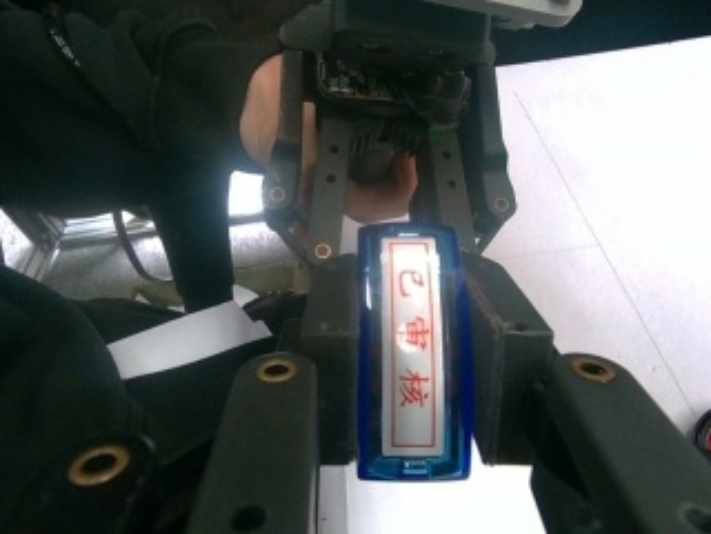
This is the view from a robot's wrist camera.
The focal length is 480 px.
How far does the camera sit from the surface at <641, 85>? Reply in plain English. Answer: About 0.438 m from the camera.
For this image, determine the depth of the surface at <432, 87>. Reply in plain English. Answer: Around 0.158 m.
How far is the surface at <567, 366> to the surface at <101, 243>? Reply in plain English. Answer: They're about 1.638 m apart.
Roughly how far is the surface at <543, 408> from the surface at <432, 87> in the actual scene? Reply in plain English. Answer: Around 0.118 m, point to point.
